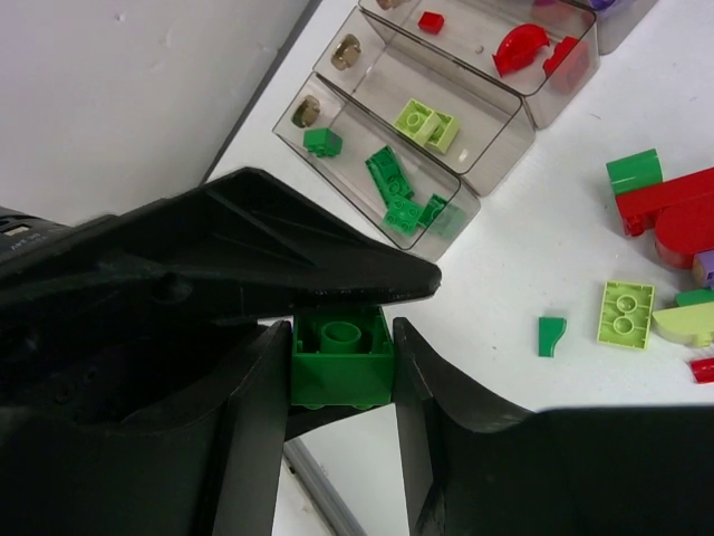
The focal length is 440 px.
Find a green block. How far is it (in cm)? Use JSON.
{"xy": [635, 170], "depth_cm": 30.9}
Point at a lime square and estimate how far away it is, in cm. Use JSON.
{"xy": [625, 314], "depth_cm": 32.0}
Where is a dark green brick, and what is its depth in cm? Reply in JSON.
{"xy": [340, 370], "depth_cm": 12.6}
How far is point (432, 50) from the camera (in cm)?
40.5
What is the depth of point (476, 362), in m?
0.39
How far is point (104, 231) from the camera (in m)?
0.11
